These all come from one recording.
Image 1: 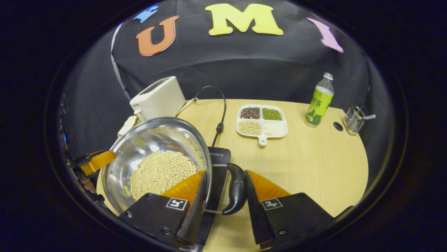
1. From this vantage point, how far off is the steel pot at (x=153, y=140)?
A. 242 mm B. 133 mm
A
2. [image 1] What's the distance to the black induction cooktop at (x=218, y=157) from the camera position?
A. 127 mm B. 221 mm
B
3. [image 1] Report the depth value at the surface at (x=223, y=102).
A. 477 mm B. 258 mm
A
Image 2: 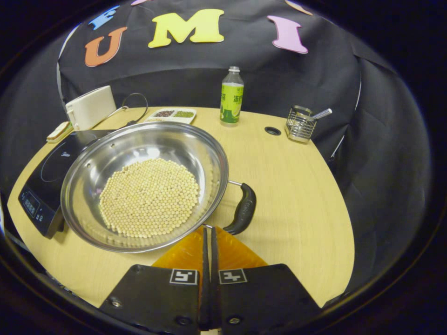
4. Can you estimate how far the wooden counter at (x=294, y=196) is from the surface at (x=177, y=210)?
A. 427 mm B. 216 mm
B
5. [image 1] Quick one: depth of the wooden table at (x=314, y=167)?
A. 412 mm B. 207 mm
B
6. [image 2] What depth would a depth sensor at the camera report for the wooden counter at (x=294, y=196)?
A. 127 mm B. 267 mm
B
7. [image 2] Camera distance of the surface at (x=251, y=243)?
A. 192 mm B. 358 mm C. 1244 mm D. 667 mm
A
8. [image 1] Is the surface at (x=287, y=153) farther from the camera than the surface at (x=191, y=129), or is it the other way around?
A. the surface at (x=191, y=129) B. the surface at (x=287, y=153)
B
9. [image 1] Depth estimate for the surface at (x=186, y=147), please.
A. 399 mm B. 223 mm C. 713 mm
B
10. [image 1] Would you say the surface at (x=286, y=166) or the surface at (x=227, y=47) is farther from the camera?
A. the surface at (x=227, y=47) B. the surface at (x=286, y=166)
A
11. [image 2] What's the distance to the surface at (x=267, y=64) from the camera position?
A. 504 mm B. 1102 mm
A
